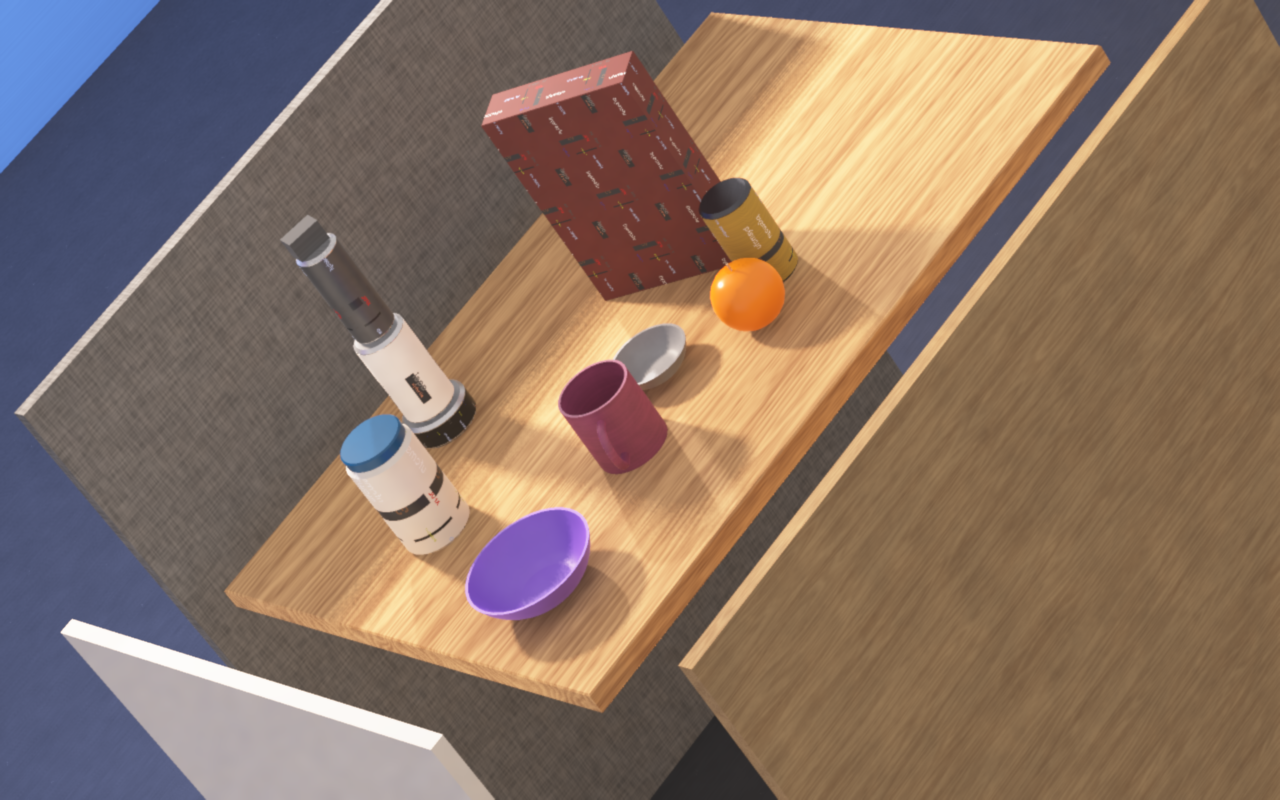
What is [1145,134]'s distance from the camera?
423.6cm

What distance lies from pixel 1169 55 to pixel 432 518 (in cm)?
96.0

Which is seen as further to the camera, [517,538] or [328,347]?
[328,347]

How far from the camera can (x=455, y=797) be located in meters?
4.107

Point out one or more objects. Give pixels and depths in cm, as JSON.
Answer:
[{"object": "block", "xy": [305, 238], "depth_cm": 451.0}]

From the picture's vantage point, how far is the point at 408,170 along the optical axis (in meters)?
4.918

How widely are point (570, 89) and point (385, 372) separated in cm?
39.2

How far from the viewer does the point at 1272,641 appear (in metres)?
4.480

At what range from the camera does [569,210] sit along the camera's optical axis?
181.43 inches

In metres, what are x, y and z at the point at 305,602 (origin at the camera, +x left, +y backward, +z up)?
(0.380, -4.571, -0.230)

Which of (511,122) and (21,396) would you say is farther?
(21,396)

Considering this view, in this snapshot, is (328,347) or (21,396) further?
(21,396)

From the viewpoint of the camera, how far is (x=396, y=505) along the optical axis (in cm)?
446.0

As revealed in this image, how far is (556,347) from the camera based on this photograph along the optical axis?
15.364 feet

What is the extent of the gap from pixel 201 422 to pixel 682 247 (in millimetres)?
622

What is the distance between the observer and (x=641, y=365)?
455.6cm

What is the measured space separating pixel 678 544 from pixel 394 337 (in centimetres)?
48.6

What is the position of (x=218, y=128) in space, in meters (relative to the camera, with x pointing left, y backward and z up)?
(0.764, -7.299, 0.492)
